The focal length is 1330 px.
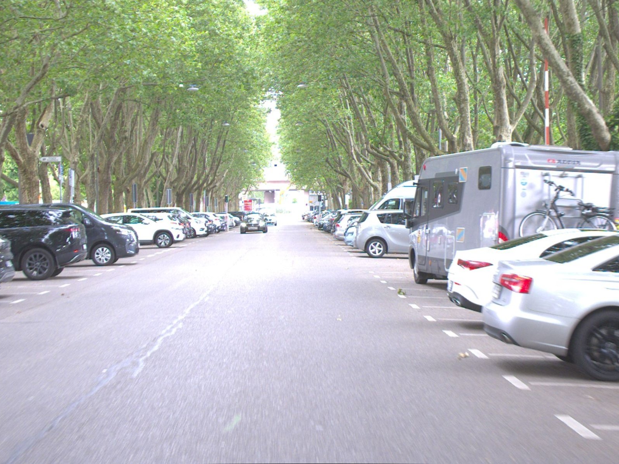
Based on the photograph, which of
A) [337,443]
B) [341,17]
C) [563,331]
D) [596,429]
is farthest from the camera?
[341,17]

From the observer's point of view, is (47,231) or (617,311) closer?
(617,311)

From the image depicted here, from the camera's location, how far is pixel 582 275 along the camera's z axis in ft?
40.7

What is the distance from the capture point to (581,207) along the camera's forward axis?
23017 mm

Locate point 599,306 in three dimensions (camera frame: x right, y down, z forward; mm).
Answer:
(2693, 686, 12320)

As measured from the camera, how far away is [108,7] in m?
42.5

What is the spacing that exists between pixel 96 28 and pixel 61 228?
57.6 feet

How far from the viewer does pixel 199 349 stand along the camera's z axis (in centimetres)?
1504

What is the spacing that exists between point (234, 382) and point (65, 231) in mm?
20967

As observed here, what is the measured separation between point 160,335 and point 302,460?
8803mm

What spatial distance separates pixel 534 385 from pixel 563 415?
6.00ft

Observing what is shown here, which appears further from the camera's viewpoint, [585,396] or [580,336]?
[580,336]

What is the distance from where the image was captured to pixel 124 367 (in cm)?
1319

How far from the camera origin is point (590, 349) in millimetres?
12288

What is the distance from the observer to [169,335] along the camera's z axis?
16.8m

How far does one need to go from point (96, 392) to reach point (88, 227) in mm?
21525

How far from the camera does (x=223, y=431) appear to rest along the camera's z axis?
9.31 metres

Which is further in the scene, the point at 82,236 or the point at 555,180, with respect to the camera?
the point at 82,236

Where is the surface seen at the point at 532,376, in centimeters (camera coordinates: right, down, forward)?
(214, 138, 1275)

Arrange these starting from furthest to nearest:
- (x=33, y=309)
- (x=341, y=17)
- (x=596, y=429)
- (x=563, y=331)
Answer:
(x=341, y=17) > (x=33, y=309) > (x=563, y=331) > (x=596, y=429)

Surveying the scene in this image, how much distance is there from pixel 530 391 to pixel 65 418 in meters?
4.13

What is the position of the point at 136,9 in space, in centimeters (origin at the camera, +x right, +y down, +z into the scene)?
(-612, -783, 4688)

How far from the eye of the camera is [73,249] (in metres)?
32.4
